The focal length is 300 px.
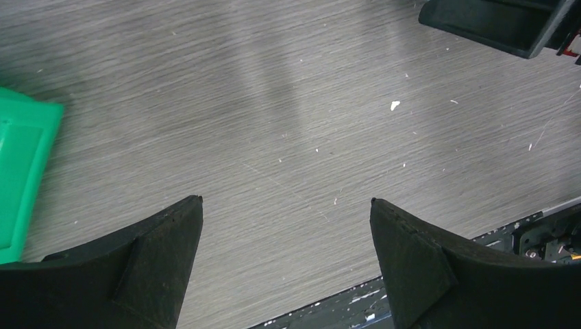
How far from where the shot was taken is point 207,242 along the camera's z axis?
0.273m

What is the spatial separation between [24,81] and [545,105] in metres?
0.465

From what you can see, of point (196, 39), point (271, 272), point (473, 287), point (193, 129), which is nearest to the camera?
point (473, 287)

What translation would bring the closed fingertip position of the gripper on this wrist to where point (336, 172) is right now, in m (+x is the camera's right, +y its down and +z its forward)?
(0.046, -0.012, 0.131)

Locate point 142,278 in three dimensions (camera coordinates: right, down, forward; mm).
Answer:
(-44, 33, 88)

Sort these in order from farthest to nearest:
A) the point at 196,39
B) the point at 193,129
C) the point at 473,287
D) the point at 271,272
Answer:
the point at 271,272 → the point at 193,129 → the point at 196,39 → the point at 473,287

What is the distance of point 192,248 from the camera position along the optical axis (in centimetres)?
13.2

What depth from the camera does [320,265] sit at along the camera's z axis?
31.4 cm

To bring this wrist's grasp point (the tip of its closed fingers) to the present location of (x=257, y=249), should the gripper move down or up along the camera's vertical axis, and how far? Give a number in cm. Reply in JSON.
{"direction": "down", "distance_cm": 6.3}

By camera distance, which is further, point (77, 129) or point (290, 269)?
point (290, 269)

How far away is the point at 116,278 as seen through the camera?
0.075m

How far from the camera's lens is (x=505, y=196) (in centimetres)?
34.4

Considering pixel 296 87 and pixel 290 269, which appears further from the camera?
pixel 290 269

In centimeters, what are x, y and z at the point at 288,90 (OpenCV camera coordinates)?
(-0.2, -6.2, 24.3)

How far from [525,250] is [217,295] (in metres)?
0.380

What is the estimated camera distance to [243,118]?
0.242 metres

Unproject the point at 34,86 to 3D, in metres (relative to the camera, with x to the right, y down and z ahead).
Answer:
(-0.176, -0.055, 0.201)

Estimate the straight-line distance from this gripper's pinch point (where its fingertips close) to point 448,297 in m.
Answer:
0.087

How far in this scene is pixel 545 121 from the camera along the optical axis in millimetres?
319

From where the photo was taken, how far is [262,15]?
8.65 inches

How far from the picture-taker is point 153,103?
0.730 ft

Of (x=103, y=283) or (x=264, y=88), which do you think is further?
(x=264, y=88)

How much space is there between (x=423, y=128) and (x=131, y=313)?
27.9 cm

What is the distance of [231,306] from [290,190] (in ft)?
0.459

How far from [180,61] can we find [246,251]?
17.9cm

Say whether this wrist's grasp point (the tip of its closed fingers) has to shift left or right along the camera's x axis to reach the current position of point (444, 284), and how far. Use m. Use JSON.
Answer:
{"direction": "right", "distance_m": 0.043}

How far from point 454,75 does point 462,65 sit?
1.1 centimetres
